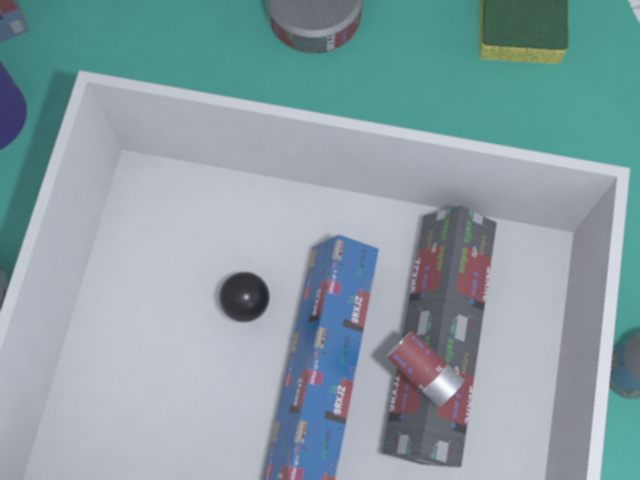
the surface at (526, 370) z-depth (cm) = 69.2
lens-to-box at (446, 331) distance (cm) = 64.7
camera range to the ball at (244, 297) (cm) = 67.3
the surface at (287, 72) depth (from camera) (cm) = 78.2
distance camera to the battery at (425, 368) (cm) = 60.9
depth of the surface at (215, 230) (cm) = 73.2
the surface at (385, 386) camera distance (cm) = 68.9
